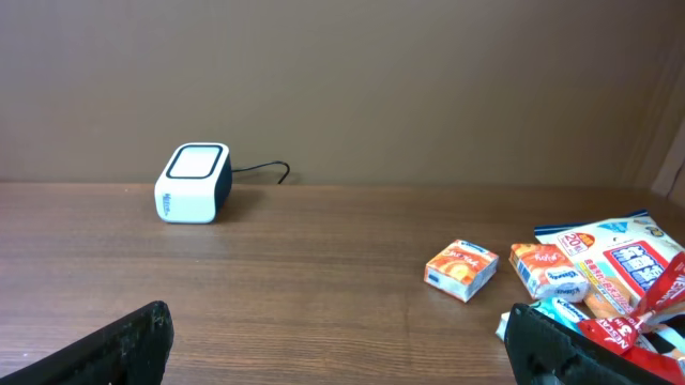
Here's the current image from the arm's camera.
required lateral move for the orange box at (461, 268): Right.
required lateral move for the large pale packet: Right.
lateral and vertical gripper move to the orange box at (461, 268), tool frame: Right: 128 mm; down: 156 mm.
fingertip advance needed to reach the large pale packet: 245 mm.
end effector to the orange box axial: 229 mm.
